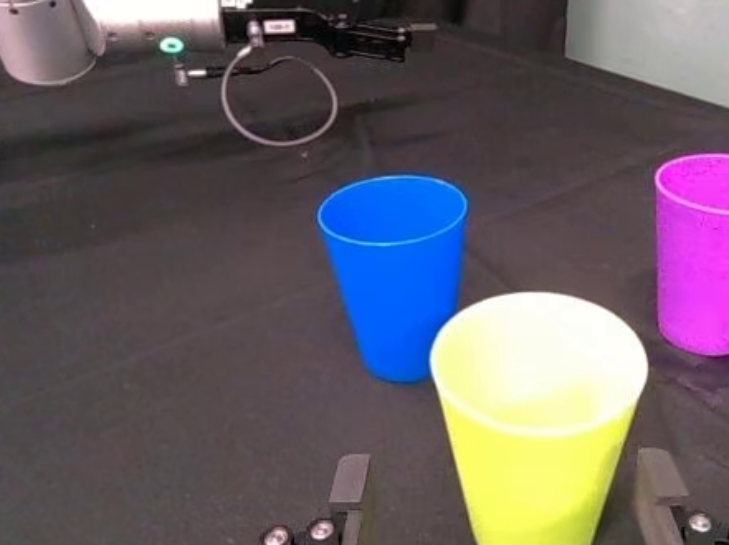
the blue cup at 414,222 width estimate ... 5.2 cm
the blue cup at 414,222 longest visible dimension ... 9.5 cm
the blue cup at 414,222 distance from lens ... 31.2 cm
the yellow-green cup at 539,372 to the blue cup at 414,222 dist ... 11.5 cm
